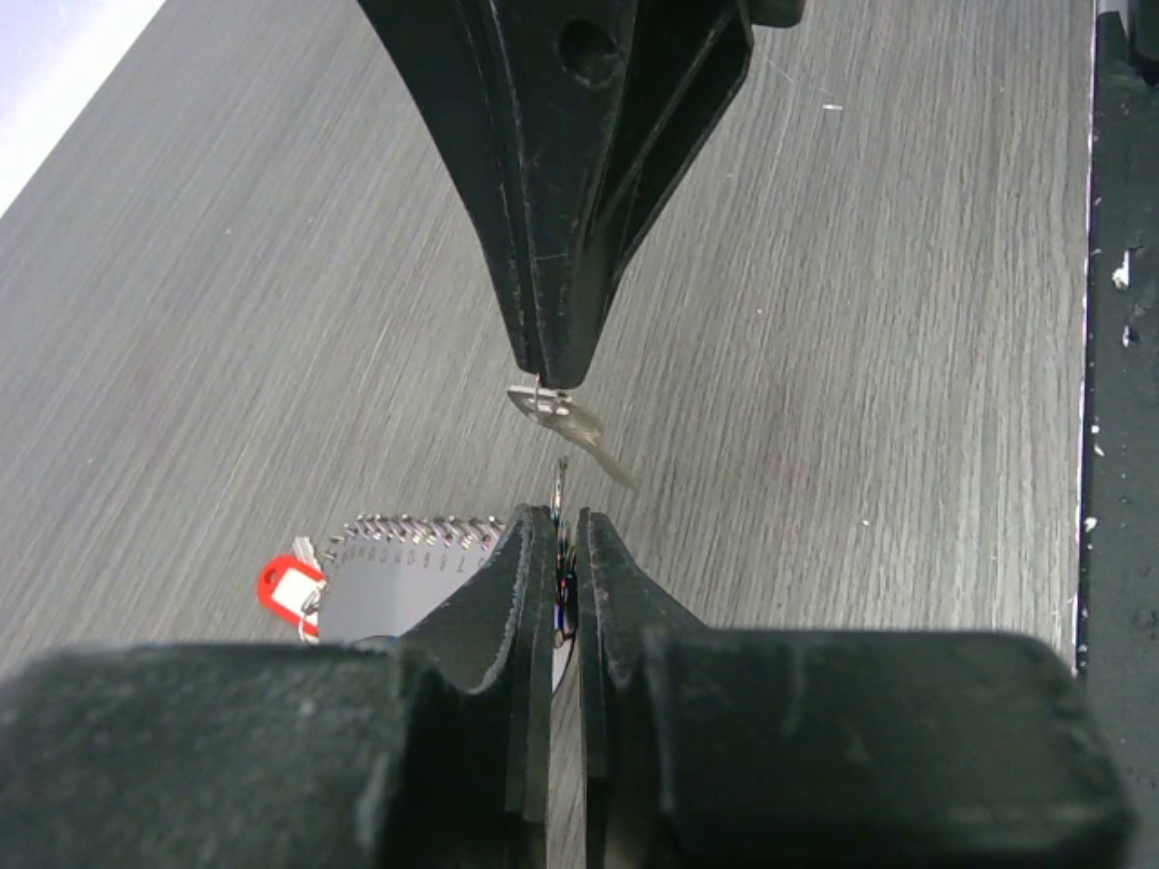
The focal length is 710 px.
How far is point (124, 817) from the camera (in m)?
0.029
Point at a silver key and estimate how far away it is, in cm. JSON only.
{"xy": [553, 408], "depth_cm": 17.4}
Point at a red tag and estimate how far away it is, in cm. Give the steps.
Location: (292, 583)
Opposite edges: (281, 618), (315, 568)
Apparent span = √((315 - 281)² + (618 - 568)²) = 60 px
True span ≈ 2.3 cm
Distance from the camera = focal length · true span / apparent span = 710 · 2.3 / 60 = 27.2 cm
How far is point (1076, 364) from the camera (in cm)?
22.7
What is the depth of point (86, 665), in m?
0.033
